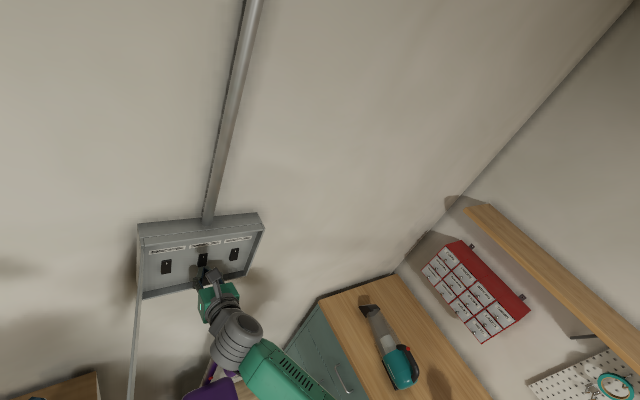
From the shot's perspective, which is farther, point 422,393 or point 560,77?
point 422,393

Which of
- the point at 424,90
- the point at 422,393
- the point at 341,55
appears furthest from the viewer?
the point at 422,393

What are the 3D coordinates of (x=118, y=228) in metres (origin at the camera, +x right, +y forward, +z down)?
(-0.395, 0.560, 0.056)

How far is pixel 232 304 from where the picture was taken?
1.852 ft

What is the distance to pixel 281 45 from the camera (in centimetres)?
46.7

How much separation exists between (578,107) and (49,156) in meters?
1.484

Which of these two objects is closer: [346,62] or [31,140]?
[31,140]

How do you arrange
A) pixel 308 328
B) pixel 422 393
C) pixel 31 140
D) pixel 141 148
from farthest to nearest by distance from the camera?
1. pixel 308 328
2. pixel 422 393
3. pixel 141 148
4. pixel 31 140

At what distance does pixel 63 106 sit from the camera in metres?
0.383

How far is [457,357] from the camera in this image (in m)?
1.413

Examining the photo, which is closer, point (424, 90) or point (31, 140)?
point (31, 140)

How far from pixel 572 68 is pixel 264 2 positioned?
1183 millimetres

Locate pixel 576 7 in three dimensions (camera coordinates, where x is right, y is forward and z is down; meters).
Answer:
(0.707, 0.787, -0.530)

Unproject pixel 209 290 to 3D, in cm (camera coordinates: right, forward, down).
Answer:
(-22.9, 59.3, 18.8)

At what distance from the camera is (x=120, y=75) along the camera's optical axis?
0.390 metres

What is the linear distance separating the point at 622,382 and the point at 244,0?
1.481 meters

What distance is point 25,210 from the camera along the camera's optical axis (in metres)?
0.452

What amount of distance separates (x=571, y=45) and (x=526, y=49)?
25.3 cm

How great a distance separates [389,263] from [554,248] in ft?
2.409

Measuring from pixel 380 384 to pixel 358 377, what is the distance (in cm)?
9.2

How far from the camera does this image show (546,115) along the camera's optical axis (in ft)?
3.619

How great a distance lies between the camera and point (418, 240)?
5.129ft

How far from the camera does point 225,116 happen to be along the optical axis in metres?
0.479
